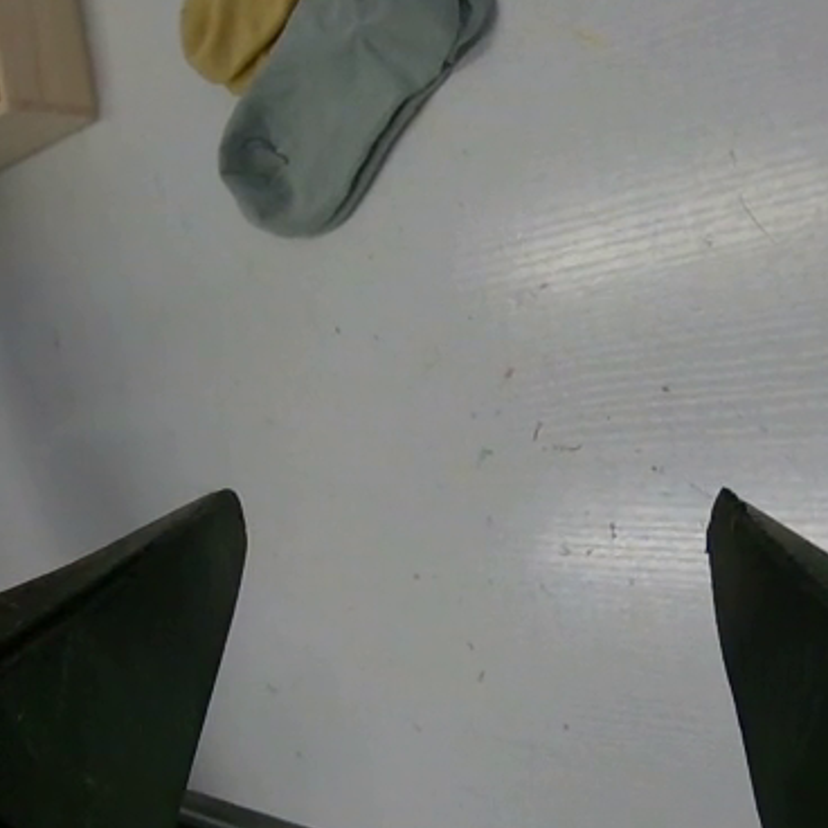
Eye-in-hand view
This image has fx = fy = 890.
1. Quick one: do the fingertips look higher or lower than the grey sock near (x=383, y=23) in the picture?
lower
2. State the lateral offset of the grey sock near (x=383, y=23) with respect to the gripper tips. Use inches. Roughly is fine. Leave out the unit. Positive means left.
2
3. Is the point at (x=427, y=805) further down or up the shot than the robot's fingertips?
down
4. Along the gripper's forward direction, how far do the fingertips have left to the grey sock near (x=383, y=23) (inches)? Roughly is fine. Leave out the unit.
11
